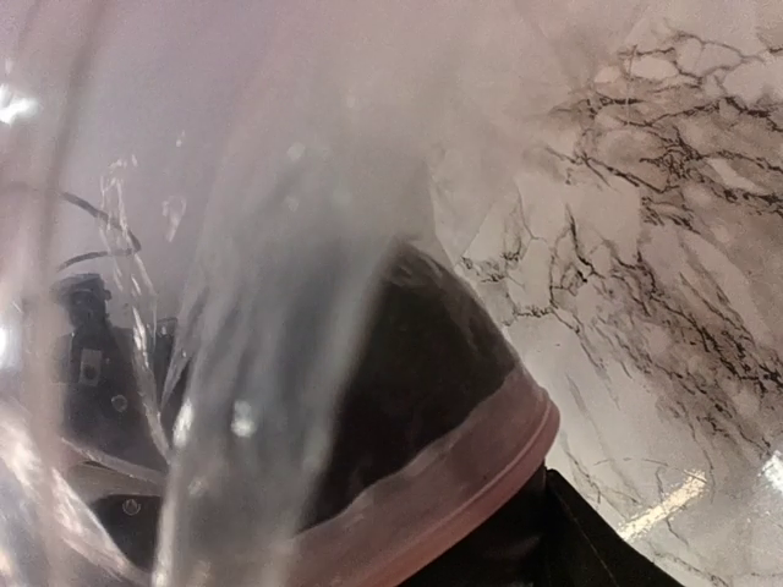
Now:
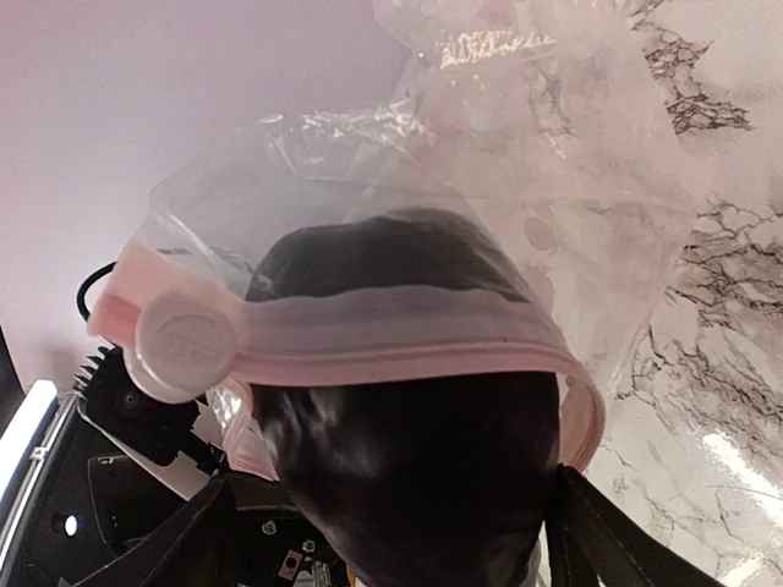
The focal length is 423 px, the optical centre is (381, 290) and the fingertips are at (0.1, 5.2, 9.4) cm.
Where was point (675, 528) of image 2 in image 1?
[602, 502]
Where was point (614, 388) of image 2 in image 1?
[527, 301]
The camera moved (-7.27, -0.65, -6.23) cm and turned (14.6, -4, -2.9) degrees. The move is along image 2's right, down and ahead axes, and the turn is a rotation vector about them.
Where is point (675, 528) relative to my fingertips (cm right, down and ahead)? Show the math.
Match in image 1: (602, 502)
Lens distortion: too large to triangulate
Depth by eye ≈ 18.1 cm
Right of the camera ≈ 17.6 cm
Down from the camera ≈ 14.2 cm
From the fingertips = (right, down, depth) - fingertips = (17.6, 14.2, 18.1) - (0.1, 5.2, 9.4) = (17.5, 9.0, 8.7) cm
Between the fingers? no
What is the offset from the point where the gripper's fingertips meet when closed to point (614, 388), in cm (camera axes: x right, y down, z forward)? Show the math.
Match in image 1: (527, 301)
Lens distortion: too large to triangulate
Depth by eye ≈ 25.4 cm
Right of the camera ≈ 16.0 cm
Down from the camera ≈ 6.7 cm
From the fingertips = (right, down, depth) - fingertips = (16.0, 6.7, 25.4) - (0.1, 5.2, 9.4) = (15.9, 1.5, 16.0) cm
Between the fingers? no
